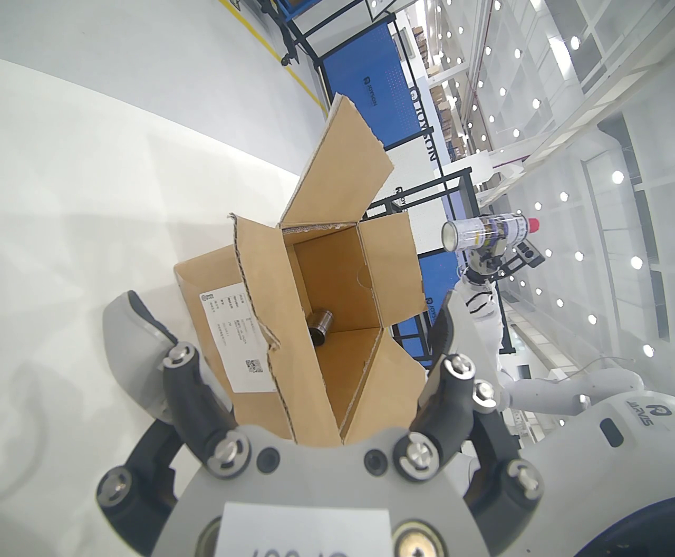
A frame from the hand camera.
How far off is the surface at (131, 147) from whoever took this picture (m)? 0.29m.
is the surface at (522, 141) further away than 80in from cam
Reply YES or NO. YES.
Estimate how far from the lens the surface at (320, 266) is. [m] 0.55m.
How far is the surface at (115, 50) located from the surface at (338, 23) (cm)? 296cm.
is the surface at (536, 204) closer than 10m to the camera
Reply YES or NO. YES.
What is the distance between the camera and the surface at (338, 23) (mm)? 2760mm.
